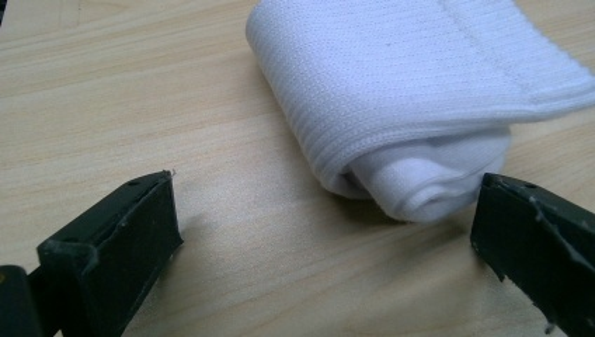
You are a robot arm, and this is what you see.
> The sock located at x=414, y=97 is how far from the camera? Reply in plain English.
Depth: 0.08 m.
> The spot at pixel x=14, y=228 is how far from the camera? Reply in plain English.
Depth: 0.10 m.
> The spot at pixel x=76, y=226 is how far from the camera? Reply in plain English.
Depth: 0.06 m.
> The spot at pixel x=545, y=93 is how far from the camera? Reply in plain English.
Depth: 0.08 m.
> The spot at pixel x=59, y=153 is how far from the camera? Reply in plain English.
Depth: 0.11 m.
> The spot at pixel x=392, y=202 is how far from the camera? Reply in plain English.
Depth: 0.08 m.
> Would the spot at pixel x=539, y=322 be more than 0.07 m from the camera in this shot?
Yes.
